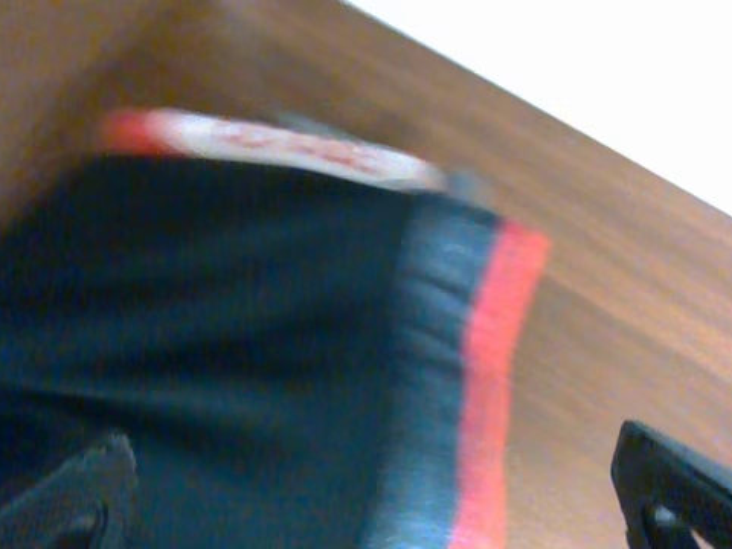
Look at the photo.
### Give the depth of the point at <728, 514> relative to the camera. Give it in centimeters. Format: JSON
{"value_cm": 6.4}

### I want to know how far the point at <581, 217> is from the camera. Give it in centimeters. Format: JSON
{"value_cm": 43.0}

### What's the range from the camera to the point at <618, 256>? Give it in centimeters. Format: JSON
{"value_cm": 42.2}

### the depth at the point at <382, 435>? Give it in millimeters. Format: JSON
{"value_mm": 312}

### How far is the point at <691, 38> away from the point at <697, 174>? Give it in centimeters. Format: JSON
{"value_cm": 13.7}

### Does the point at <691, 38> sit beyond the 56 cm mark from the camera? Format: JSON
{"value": false}

